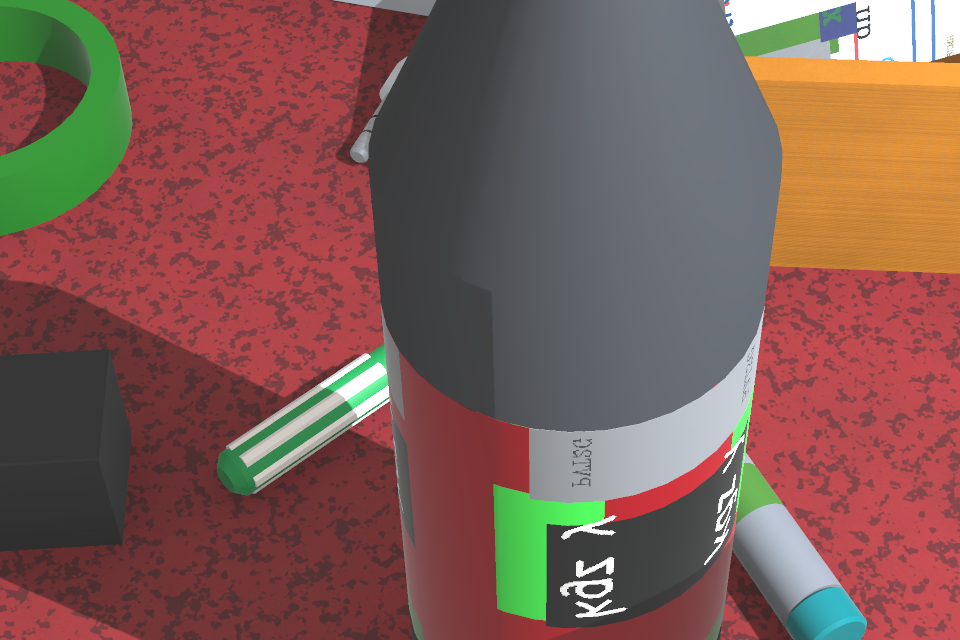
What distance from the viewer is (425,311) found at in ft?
1.12

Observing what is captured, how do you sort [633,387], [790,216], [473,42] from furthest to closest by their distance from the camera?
1. [790,216]
2. [633,387]
3. [473,42]

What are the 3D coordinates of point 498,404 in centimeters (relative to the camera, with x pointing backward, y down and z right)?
(-34.9, 1.6, 0.3)

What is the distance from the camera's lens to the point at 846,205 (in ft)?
1.83

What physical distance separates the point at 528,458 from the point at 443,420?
18 millimetres

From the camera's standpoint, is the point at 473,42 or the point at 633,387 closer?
the point at 473,42

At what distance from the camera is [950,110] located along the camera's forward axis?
528 millimetres

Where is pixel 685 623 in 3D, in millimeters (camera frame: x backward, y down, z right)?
(-416, 67, 45)

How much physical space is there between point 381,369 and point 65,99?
175mm

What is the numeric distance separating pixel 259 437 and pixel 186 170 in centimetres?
12.7

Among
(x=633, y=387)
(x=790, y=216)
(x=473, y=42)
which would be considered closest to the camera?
(x=473, y=42)

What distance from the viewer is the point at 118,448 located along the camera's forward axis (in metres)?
0.52

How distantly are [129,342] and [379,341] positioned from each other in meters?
0.07

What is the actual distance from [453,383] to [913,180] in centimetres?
24.2

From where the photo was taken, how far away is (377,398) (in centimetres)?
53.7

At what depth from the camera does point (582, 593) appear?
0.39 metres

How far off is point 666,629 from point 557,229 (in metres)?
0.13

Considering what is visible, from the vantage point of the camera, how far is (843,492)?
0.52m

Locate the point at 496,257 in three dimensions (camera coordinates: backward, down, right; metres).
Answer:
(-0.323, -0.011, 0.003)

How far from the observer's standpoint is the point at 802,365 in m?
0.55

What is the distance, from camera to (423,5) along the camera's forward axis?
0.66 m

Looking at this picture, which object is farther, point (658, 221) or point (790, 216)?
point (790, 216)
